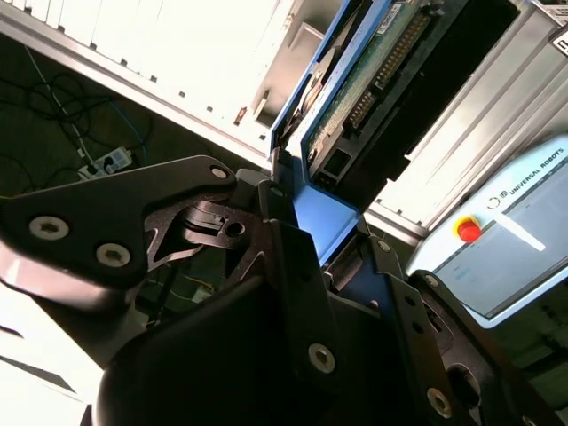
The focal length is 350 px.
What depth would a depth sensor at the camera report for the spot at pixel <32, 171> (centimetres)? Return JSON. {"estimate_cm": 143.6}
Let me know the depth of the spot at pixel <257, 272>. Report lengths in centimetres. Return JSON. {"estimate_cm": 9.2}
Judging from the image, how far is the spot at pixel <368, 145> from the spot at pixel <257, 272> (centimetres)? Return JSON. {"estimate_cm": 6.1}
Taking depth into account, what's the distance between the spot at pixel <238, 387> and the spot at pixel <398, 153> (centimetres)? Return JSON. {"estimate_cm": 9.3}
